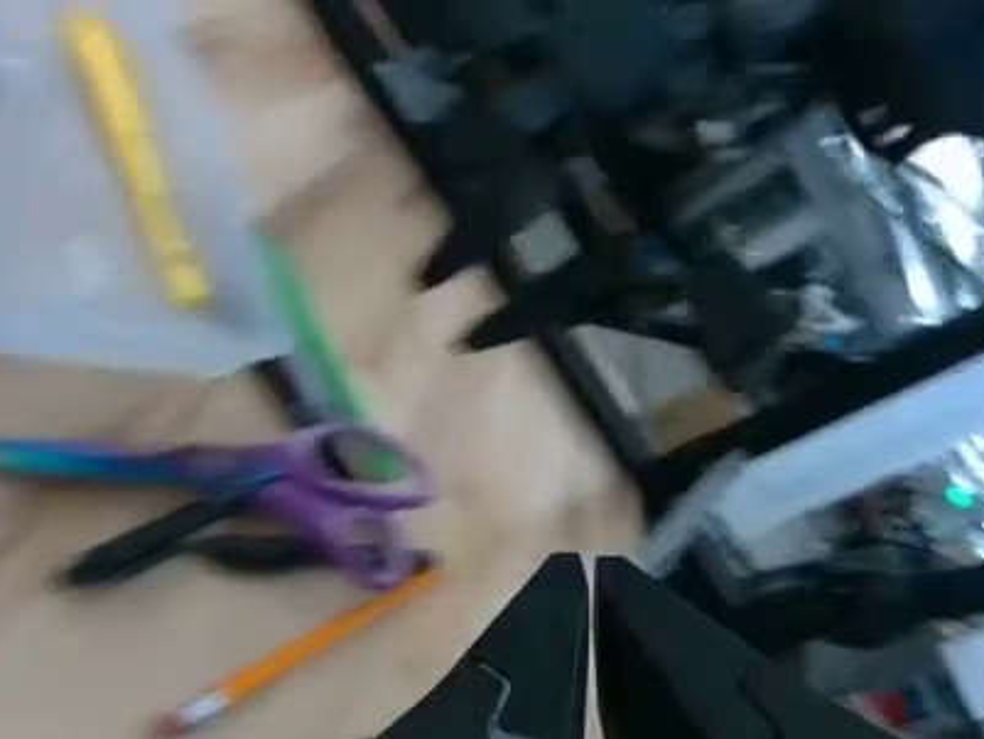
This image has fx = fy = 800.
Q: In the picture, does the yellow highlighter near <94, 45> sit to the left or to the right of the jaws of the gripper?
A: left
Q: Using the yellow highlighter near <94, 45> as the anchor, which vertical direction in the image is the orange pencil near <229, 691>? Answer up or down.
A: down
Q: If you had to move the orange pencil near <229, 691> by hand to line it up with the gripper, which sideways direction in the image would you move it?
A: right
